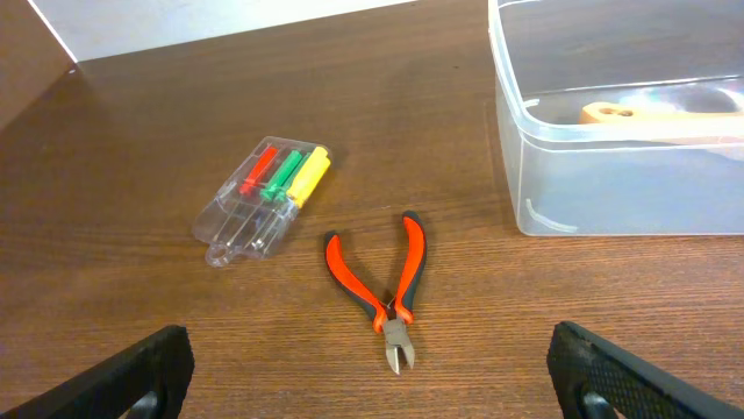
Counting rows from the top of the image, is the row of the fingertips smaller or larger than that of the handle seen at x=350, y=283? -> Larger.
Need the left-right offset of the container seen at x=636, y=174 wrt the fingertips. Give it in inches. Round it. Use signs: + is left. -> -5
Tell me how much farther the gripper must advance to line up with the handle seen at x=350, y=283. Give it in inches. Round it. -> 5
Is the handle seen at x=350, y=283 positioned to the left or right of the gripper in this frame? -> left
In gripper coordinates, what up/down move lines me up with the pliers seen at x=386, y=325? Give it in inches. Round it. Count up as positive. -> -3
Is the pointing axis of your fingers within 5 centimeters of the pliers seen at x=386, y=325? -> No.
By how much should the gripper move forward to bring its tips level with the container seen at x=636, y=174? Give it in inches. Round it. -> 4
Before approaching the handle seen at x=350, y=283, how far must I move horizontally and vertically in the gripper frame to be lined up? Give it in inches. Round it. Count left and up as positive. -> (1, -3)
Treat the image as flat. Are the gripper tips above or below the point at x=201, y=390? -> Above.
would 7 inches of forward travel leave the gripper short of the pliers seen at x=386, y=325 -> No.
